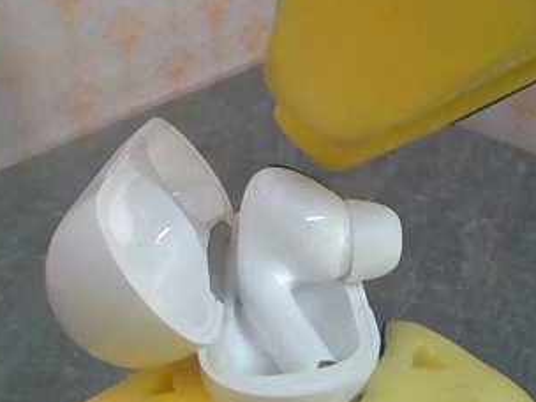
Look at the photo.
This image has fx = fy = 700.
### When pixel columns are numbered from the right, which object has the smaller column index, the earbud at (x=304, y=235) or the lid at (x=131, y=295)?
The earbud

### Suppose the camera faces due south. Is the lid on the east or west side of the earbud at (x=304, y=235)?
East

